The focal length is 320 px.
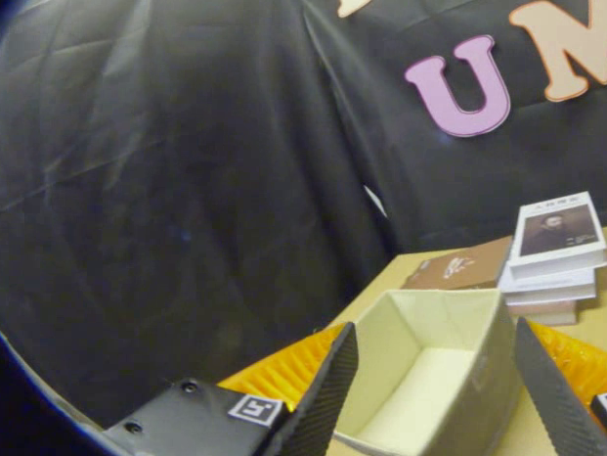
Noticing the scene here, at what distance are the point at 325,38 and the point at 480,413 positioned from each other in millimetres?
1339

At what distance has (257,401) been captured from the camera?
0.267 ft

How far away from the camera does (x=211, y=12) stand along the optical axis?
83.1 cm

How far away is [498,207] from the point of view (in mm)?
857

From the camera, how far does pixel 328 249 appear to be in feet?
3.16

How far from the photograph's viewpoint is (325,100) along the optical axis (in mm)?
1058

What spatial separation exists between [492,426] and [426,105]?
974 mm

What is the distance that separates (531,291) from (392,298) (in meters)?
0.22

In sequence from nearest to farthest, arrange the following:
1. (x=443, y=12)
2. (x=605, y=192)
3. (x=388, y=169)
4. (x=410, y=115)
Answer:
(x=605, y=192) → (x=443, y=12) → (x=410, y=115) → (x=388, y=169)

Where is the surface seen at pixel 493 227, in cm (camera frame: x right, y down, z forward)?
(60.2, 0.6, 90.0)

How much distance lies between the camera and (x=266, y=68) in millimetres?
947

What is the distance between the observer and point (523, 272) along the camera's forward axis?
1.381 feet

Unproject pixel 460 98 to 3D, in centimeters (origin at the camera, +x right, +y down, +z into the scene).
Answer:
(43.6, -44.5, 79.0)

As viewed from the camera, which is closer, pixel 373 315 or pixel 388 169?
pixel 373 315

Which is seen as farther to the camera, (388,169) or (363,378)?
(388,169)

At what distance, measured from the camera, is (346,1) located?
3.037ft

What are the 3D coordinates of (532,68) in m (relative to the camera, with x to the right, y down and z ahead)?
(0.556, -0.494, 0.581)

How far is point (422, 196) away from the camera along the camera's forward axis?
105.3cm

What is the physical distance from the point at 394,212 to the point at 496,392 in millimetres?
902

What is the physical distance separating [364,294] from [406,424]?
20.25 inches

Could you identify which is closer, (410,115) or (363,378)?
(363,378)

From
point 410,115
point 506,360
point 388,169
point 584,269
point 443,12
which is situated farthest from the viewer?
point 388,169

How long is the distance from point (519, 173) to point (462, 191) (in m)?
0.21
